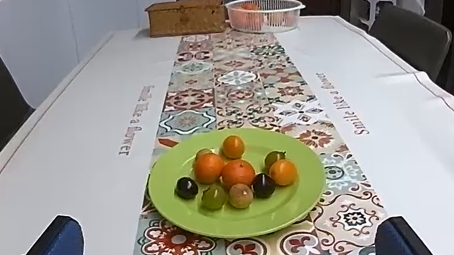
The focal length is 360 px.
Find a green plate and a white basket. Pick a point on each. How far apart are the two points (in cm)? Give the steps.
Green plate: pixel (294, 208), depth: about 38.3 cm
White basket: pixel (264, 13), depth: about 106.8 cm
Offset across the image: about 42.4 cm
Depth offset = 106.8 - 38.3 = 68.5 cm
Straight-line distance = sqrt(offset across the image^2 + depth offset^2) = sqrt(42.4^2 + 68.5^2) = 80.6 cm
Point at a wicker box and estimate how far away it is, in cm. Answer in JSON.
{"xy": [184, 16], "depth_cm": 112.9}
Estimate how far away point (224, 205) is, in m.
0.413
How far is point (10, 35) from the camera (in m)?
1.292
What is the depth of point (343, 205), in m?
0.401
